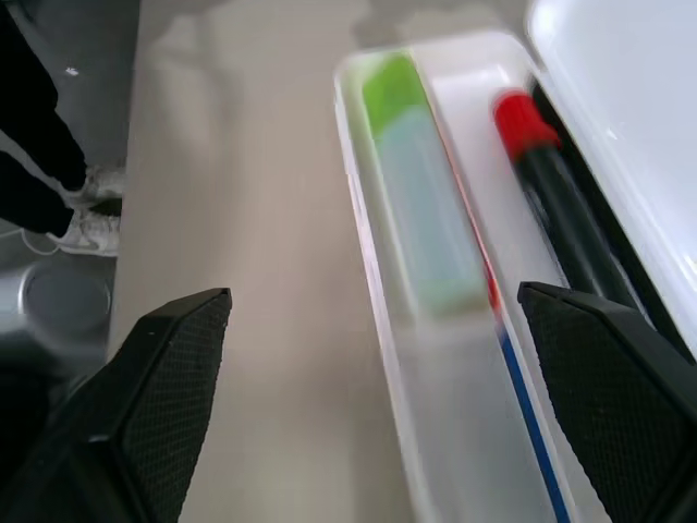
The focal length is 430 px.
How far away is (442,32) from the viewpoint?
0.726ft

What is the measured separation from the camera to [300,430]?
5.37 inches

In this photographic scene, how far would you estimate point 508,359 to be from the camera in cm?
13.8

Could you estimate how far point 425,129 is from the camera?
0.186 meters

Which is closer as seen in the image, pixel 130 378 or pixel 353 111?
pixel 130 378

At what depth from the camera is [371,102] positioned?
19.7 cm

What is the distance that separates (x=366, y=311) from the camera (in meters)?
0.152

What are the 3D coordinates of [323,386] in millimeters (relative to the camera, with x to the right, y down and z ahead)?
(-6, 42, 142)

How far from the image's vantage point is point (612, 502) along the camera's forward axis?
2.66 inches

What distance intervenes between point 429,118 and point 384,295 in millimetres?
87

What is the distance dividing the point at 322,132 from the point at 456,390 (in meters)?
0.126

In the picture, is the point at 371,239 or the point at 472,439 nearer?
the point at 472,439

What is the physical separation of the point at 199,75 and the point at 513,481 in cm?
23.5

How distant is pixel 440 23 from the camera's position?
22.5 centimetres

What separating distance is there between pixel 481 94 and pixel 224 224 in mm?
129

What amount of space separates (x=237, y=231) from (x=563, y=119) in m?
0.140

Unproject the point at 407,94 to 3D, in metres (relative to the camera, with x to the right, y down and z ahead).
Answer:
(0.030, -0.076, 0.195)

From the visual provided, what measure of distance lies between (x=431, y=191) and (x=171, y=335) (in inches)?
4.94

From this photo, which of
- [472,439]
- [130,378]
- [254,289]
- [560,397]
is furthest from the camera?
[254,289]

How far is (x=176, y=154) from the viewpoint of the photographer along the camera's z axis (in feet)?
0.678

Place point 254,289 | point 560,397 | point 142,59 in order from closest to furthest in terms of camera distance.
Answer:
point 560,397
point 254,289
point 142,59

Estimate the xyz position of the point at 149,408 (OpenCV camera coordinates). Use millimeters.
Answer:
(-27, 21, 61)

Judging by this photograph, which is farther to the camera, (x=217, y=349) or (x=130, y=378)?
(x=217, y=349)
